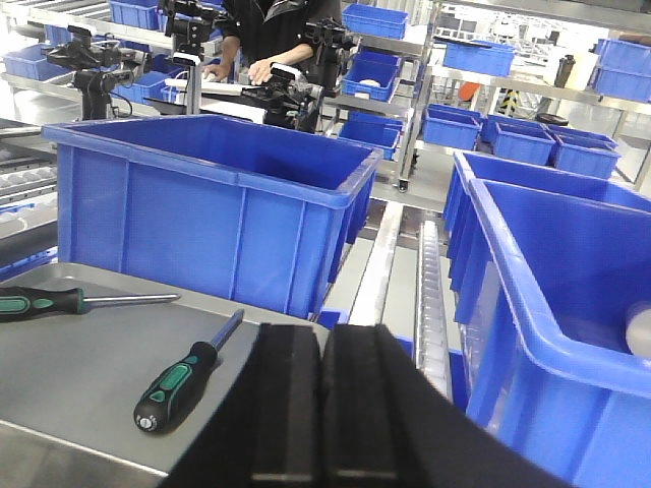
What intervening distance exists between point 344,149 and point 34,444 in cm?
71.5

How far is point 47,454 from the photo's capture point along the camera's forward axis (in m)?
0.330

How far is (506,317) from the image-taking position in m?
0.394

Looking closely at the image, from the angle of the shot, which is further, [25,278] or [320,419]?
[25,278]

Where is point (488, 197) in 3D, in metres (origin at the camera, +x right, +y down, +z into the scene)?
(0.192, -0.035, 0.585)

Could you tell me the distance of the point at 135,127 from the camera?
0.717m

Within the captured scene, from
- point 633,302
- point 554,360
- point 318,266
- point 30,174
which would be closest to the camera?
point 554,360

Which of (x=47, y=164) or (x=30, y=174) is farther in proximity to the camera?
(x=47, y=164)

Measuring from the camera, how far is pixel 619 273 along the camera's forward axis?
68.2cm

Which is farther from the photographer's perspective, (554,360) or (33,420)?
(33,420)

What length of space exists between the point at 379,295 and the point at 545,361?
428mm

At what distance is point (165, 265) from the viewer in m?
0.575

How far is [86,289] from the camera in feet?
1.847

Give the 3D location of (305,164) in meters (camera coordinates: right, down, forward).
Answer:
(-0.035, -0.122, 0.964)

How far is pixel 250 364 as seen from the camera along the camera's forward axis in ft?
0.319

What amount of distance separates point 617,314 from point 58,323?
69.3 cm

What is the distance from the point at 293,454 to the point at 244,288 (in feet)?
1.633

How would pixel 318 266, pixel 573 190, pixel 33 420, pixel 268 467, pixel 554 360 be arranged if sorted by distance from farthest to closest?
pixel 573 190, pixel 318 266, pixel 33 420, pixel 554 360, pixel 268 467

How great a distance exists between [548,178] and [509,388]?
83.7cm

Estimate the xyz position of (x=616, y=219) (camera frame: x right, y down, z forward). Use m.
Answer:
(0.388, -0.011, 0.667)

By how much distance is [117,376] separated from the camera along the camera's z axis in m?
0.428

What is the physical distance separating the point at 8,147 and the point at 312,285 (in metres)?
0.911

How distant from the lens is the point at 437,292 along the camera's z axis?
0.763 metres
